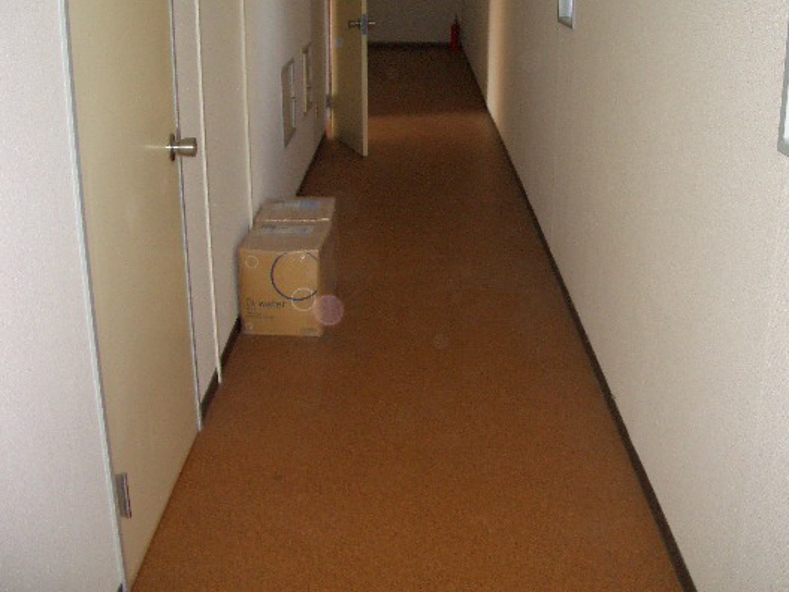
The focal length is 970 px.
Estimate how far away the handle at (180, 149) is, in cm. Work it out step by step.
Edge pixels: (167, 147), (198, 147)
Actual size: about 8.8 cm
Size in pixels = 198 - 167 = 31 px
Distance from the camera = focal length * actual size / size in pixels = 970 * 8.8 / 31 = 275.4 cm
